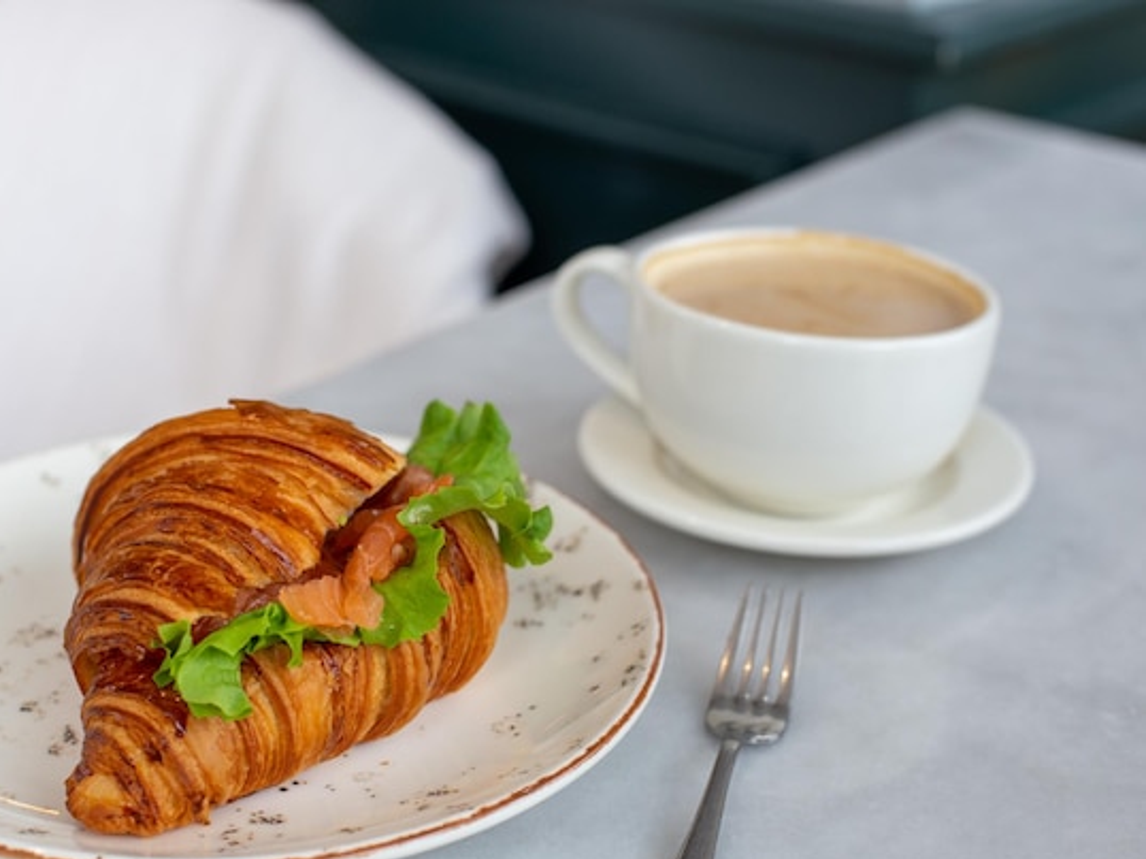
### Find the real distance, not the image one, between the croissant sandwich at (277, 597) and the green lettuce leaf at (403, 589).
Measured point to point, the croissant sandwich at (277, 597) and the green lettuce leaf at (403, 589) are 3.7cm apart.

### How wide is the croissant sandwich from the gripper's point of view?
The estimated width of the croissant sandwich is 10.2cm.

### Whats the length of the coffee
Taking its longest dimension, the coffee measures about 12.0cm.

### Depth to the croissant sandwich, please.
The croissant sandwich has a depth from the camera of 68.4cm.

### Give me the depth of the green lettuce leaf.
Relative to the camera, the green lettuce leaf sits at a depth of 70.1cm.

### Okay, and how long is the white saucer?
Physically, the white saucer is about 14.7cm in length.

